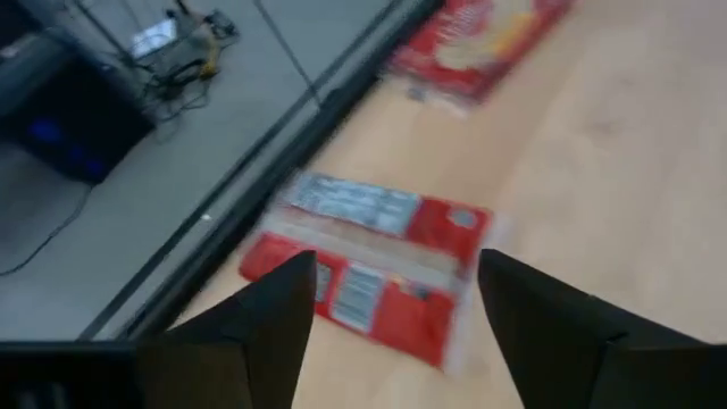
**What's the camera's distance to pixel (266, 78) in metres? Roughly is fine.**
2.1 m

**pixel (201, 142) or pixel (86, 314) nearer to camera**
pixel (86, 314)

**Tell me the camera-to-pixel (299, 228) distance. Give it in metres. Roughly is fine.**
0.3 m

